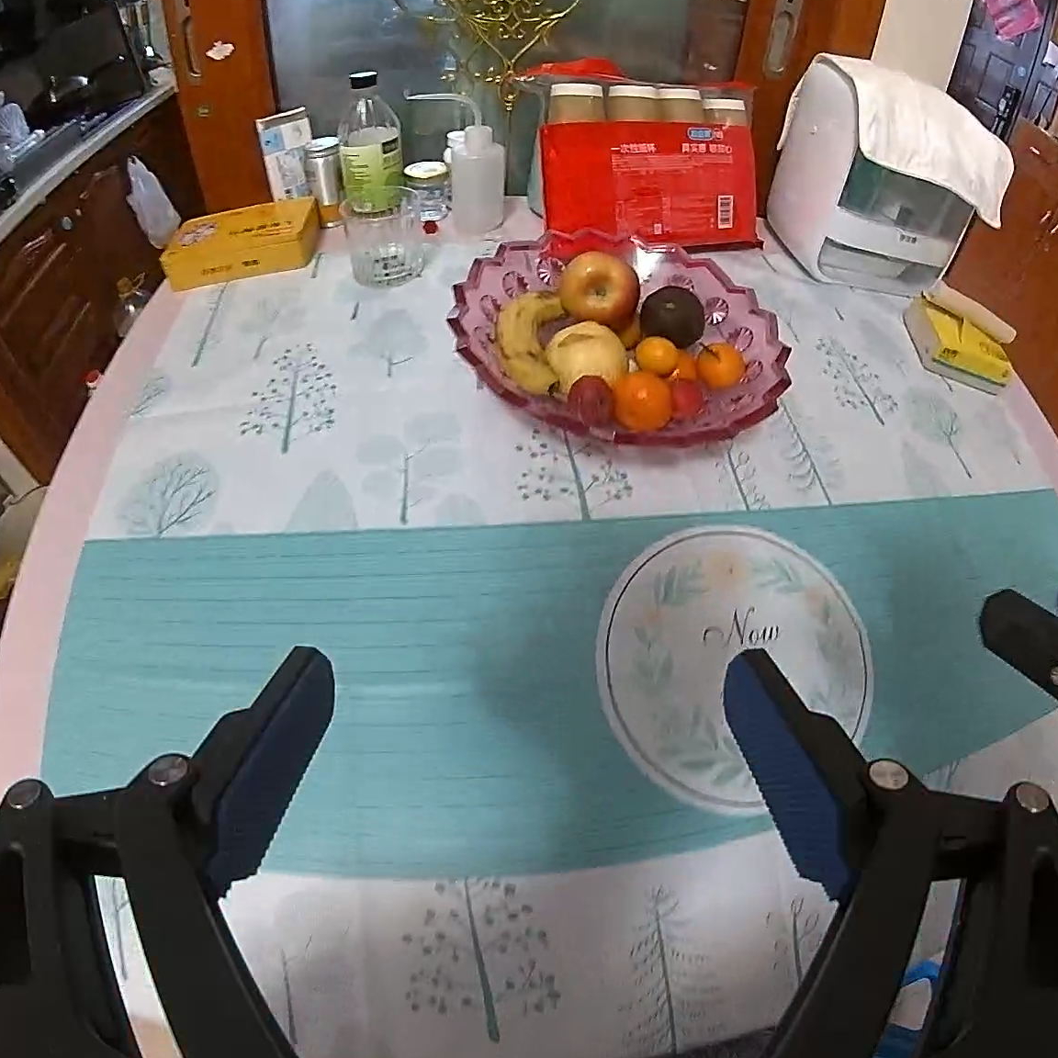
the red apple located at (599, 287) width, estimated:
7 cm
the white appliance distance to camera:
52 cm
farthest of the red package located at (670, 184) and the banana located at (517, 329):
The red package
